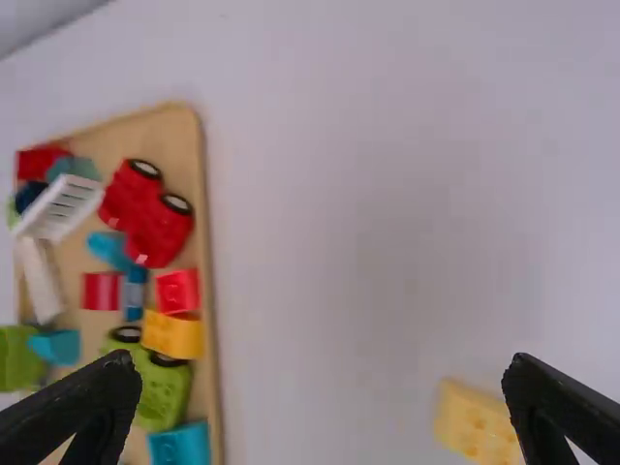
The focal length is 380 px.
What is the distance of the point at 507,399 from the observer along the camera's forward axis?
95mm

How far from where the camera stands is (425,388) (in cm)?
23.7

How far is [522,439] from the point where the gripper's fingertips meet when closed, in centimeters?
4.9

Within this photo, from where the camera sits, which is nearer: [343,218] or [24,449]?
[24,449]

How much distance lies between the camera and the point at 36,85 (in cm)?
41.8

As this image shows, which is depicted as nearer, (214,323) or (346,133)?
(346,133)

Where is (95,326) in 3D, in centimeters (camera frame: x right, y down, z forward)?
(-22.0, 8.9, 36.9)

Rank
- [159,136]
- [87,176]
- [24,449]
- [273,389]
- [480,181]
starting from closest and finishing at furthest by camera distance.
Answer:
[24,449] < [480,181] < [273,389] < [159,136] < [87,176]

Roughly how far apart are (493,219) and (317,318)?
0.437 ft

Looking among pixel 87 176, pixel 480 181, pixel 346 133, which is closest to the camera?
pixel 480 181

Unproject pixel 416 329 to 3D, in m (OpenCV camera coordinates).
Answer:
(0.062, 0.059, 0.240)

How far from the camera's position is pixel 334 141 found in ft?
0.866

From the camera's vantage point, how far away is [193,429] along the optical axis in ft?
0.958

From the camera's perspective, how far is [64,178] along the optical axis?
0.327m

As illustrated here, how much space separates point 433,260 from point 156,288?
0.704 feet

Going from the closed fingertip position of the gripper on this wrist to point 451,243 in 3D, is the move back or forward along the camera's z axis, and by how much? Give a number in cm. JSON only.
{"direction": "forward", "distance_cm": 13.6}

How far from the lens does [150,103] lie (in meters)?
0.341

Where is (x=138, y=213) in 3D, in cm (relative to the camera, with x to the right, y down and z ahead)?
(-14.8, -1.9, 30.9)

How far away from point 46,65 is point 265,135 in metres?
0.306

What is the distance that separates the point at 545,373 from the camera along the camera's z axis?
79 mm

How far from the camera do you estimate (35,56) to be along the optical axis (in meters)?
0.419

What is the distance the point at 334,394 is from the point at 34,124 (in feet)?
1.426

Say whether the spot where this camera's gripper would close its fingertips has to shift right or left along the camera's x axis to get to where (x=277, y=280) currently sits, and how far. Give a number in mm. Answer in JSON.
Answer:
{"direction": "left", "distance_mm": 31}

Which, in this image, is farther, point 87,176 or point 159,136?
point 87,176

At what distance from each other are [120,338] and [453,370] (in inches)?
11.13

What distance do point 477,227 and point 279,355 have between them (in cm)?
16.6

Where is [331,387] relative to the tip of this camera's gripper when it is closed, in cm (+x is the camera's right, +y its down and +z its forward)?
(0.9, 7.1, 17.0)
